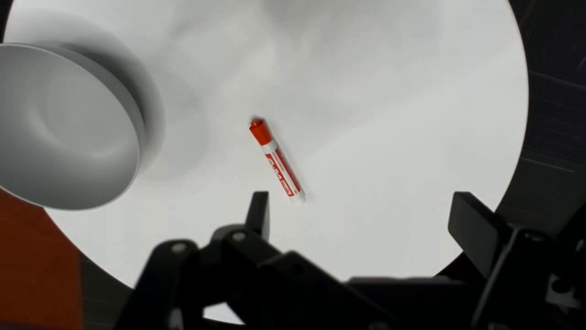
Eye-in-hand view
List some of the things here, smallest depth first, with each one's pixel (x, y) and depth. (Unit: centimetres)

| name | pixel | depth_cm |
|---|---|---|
| red marker | [258, 128] | 37.2 |
| white bowl | [72, 135] | 38.0 |

